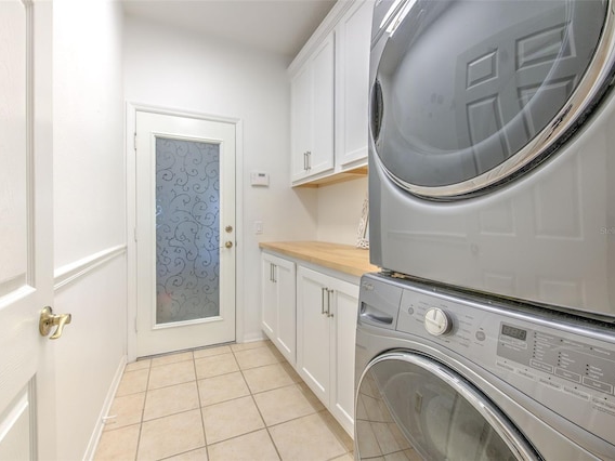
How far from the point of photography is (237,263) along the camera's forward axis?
2.38 m

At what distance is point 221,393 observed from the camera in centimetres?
169

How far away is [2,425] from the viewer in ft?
1.45

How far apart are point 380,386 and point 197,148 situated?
2197mm

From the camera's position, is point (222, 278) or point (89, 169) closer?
point (89, 169)

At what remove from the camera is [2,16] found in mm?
448

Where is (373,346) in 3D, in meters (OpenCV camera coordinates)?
(0.17, 0.32, 0.74)

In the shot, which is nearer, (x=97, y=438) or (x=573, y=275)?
(x=573, y=275)

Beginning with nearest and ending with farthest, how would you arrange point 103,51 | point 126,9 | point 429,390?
point 429,390 → point 103,51 → point 126,9

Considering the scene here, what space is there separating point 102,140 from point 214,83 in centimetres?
123

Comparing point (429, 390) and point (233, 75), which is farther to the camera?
point (233, 75)

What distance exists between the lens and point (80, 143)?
1089 mm

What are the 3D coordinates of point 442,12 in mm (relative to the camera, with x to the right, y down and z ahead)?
(287, -469, 598)

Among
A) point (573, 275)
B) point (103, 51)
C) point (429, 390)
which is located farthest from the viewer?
point (103, 51)

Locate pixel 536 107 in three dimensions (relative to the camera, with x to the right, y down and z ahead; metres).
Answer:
(0.36, -0.19, 0.44)

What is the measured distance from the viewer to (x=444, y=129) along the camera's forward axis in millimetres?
589

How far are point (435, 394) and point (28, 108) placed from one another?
106cm

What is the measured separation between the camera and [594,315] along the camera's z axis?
0.42 meters

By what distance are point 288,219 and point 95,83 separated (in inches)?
66.4

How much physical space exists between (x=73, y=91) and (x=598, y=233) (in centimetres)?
157

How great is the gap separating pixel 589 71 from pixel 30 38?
1013 mm

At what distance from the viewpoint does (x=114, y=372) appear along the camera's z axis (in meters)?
1.65

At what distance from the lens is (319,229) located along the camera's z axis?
266 centimetres
